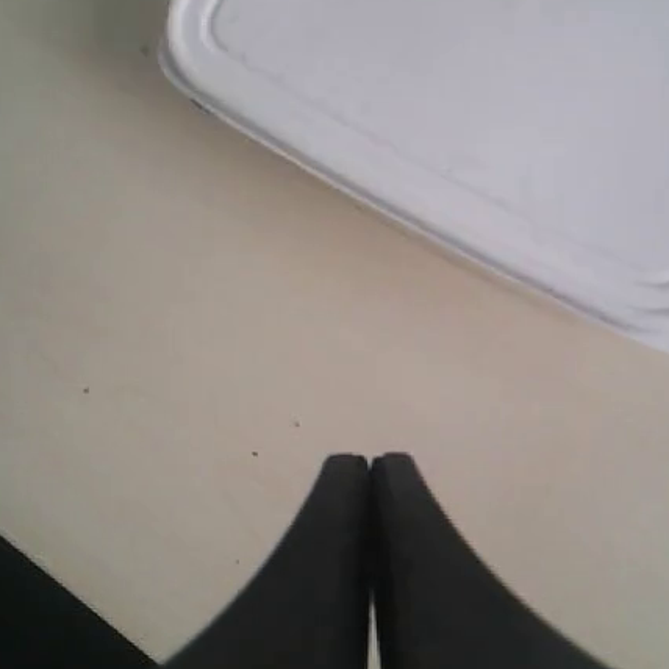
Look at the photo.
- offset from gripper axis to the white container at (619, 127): Right by 7 centimetres and up by 4 centimetres.
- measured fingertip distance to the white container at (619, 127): 13 centimetres.
